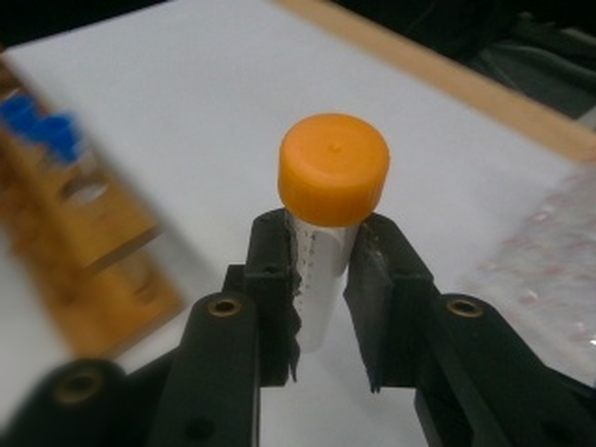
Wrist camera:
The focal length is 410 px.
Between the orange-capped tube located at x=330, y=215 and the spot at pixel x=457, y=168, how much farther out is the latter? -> 290 mm
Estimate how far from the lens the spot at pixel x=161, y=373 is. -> 67 mm
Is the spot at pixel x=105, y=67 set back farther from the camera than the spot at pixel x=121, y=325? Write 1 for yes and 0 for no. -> 1
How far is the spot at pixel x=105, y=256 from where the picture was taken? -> 180 mm
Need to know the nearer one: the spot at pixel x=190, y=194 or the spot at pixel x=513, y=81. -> the spot at pixel x=190, y=194
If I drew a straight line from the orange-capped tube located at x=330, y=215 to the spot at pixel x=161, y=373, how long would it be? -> 39 mm
